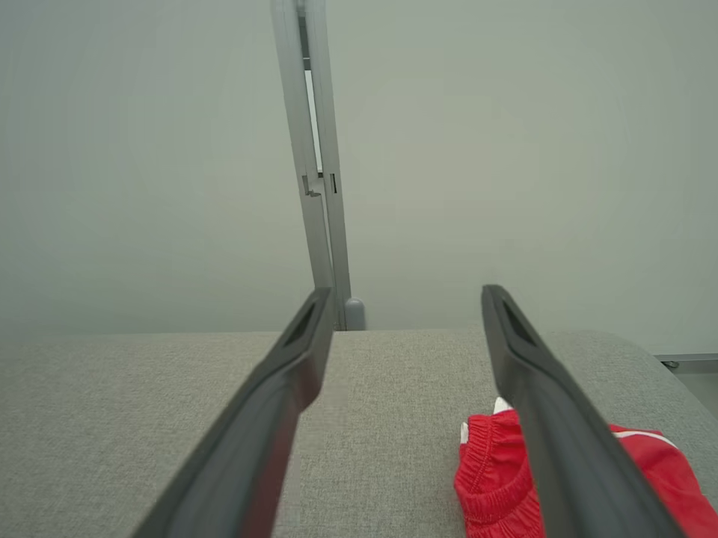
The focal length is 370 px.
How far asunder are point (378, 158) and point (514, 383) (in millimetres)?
566

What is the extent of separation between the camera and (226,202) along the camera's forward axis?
64.8cm

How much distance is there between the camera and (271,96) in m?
0.567

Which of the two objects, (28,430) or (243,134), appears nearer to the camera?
(28,430)

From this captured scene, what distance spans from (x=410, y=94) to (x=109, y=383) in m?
0.536

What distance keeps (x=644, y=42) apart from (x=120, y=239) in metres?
0.908

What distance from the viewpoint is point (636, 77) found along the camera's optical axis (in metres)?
0.506

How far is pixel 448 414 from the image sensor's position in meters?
0.320

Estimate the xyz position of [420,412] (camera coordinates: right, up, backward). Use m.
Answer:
(0.056, -0.128, -0.325)

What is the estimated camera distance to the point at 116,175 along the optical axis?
25.09 inches

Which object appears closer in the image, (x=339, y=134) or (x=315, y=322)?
(x=315, y=322)

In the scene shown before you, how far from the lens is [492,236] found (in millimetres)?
652

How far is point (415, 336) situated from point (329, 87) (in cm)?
39.6

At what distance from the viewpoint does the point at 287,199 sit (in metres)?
0.641

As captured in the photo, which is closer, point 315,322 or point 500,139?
point 315,322

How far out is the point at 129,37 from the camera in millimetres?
542

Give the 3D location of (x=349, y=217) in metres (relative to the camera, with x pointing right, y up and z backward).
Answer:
(-0.015, 0.091, -0.659)
